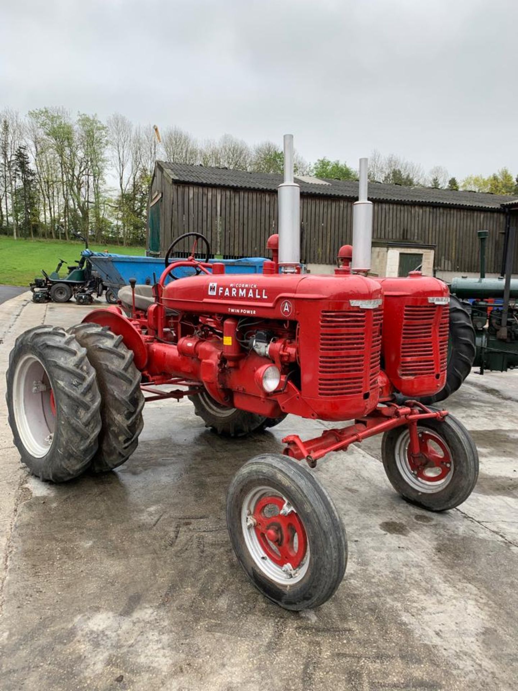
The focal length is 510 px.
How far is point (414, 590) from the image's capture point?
2.39 m

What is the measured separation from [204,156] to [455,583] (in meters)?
42.3

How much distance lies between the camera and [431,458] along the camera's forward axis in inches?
126

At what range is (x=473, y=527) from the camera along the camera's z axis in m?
3.04

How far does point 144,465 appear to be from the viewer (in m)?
3.80

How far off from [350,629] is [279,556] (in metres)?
0.41

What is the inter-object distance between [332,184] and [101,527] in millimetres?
20231

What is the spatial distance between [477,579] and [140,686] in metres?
1.65

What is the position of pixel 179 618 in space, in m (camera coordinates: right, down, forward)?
(-0.34, 1.15, 2.13)

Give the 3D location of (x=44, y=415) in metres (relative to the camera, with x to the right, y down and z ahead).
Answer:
(-1.58, 0.51, 3.74)

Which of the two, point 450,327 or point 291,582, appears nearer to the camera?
point 291,582

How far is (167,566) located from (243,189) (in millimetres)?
16860

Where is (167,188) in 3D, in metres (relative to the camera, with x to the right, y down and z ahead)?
(-3.19, -5.50, 17.77)

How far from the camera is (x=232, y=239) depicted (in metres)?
18.2

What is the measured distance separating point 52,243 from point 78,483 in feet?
132

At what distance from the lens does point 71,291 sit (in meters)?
16.3

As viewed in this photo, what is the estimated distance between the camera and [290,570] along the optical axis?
2.22 meters

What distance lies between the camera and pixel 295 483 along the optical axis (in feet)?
7.02

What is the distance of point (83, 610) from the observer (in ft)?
7.13

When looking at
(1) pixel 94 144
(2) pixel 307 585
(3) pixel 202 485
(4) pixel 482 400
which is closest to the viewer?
(2) pixel 307 585

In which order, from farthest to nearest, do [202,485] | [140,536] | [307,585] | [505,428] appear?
[505,428] > [202,485] > [140,536] > [307,585]

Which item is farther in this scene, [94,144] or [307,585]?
[94,144]

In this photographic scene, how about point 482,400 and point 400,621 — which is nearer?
point 400,621
